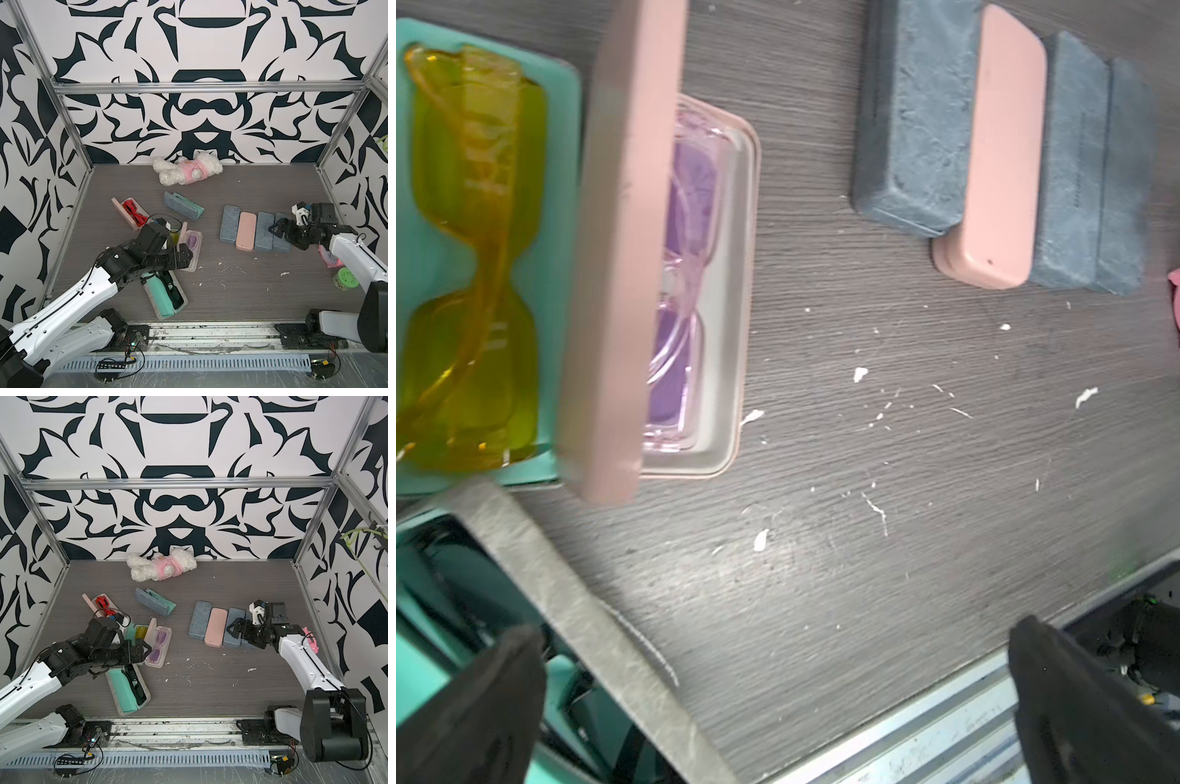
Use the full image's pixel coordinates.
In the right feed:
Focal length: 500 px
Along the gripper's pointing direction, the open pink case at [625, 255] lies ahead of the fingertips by 8.4 cm.
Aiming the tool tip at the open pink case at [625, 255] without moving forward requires 4.3 cm to the left and 5.2 cm up.
